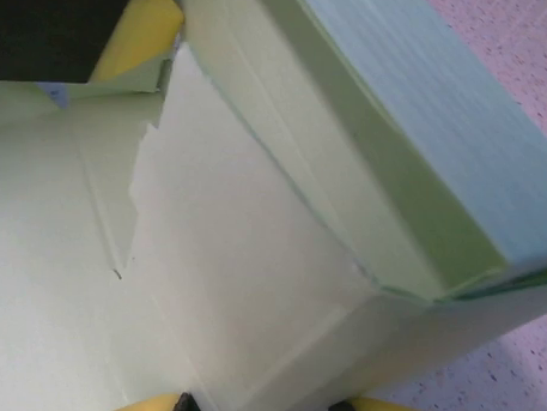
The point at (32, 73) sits 5.7 inches from the camera.
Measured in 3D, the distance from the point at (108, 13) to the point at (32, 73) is 1.2 inches.
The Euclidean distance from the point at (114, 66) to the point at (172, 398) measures 4.5 inches.
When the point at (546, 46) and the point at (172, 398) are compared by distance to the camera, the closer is the point at (172, 398).
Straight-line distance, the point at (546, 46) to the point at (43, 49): 16.8 inches.
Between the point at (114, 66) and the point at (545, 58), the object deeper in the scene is the point at (545, 58).
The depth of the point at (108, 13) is 5.5 inches.
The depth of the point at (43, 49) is 5.5 inches.
